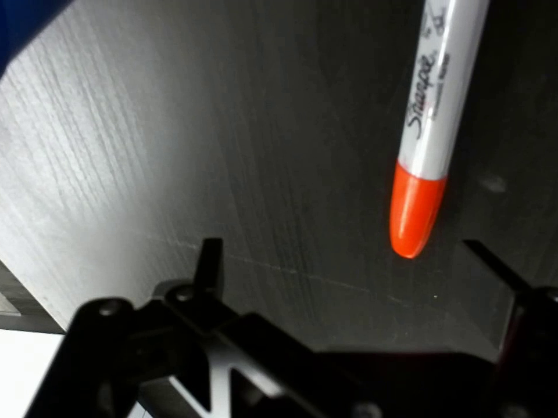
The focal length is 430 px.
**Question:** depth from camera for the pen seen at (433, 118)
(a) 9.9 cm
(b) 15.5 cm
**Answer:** b

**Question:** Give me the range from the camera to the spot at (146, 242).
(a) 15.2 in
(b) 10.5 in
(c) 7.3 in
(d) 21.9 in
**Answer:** b

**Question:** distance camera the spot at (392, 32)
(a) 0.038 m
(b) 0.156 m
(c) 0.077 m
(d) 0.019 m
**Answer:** b

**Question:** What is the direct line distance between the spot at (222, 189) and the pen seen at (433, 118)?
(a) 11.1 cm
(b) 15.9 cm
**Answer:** a

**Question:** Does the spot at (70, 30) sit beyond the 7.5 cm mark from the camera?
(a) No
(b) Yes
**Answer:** b

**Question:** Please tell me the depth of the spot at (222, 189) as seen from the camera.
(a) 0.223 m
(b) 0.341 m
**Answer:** a

